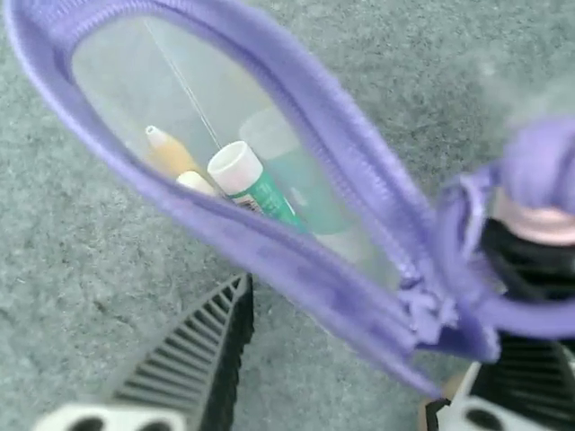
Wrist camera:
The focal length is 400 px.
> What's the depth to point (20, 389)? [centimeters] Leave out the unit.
24.5
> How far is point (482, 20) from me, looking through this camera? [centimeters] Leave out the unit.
37.9
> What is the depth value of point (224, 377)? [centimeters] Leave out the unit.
8.7
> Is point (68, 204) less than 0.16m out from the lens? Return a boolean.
False
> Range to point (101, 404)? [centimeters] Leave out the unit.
7.1
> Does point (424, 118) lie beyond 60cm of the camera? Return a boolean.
False
